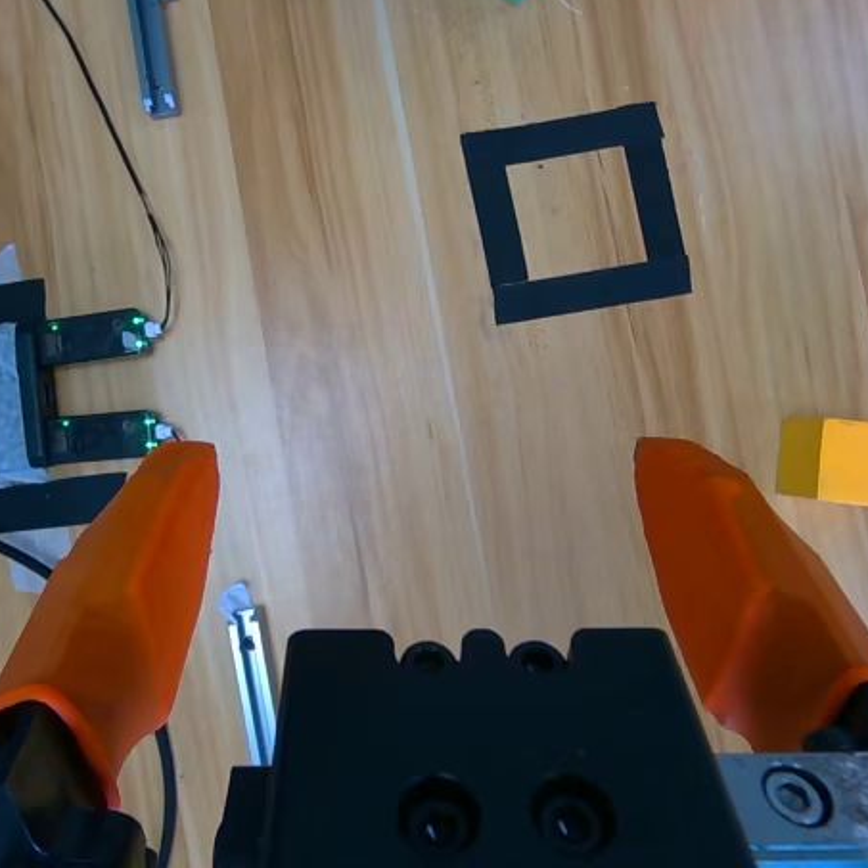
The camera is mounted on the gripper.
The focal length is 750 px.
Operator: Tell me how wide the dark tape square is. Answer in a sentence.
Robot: It measures about 3.9 inches.
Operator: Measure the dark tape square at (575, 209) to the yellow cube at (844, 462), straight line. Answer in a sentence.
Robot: It's about 6.9 inches.
